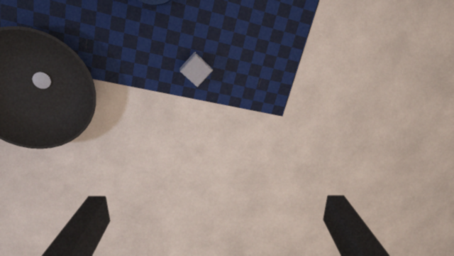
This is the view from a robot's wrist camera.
Prompt: Which way to the bowl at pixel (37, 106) from the tool tip, left or right?
Response: left

Prompt: If we only count the gripper's forward direction, how far is the cube from the fingertips? Use millimetres. Digits only.
Response: 243

Prompt: What 3D move, in the hand's own frame, puts the fingertips on the spot at pixel (334, 27)? Use millimetres. Digits only. Use signs: + is left and up and forward.
Response: [-148, +46, +295]

